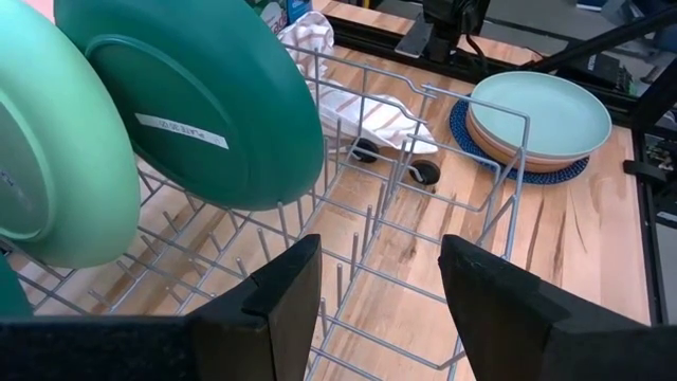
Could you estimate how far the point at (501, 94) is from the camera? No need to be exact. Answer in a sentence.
In this image, the depth of the point at (501, 94) is roughly 56 cm.
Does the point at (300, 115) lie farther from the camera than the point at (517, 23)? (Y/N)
N
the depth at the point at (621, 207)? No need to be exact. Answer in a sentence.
The camera is separated from the point at (621, 207) by 48 cm.
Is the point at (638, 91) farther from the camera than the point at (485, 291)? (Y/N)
Y
